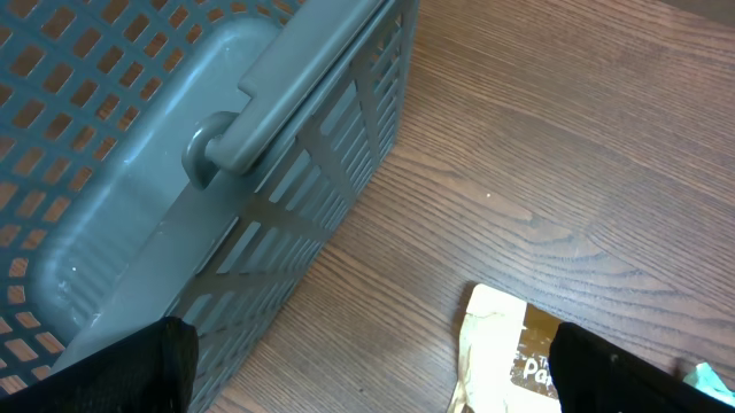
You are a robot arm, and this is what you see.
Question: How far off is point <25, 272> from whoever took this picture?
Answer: 34.9 centimeters

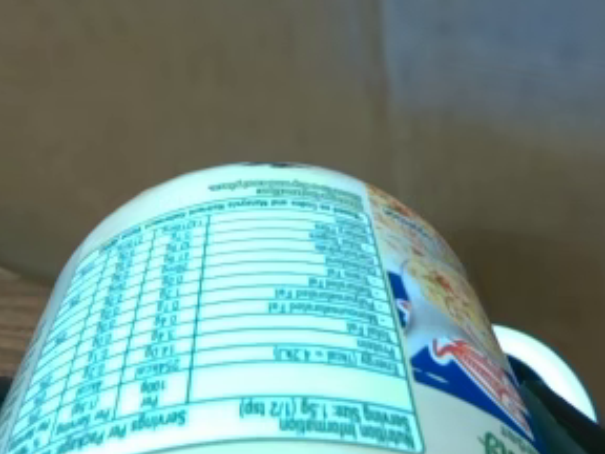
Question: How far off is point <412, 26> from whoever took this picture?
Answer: 16.9 centimeters

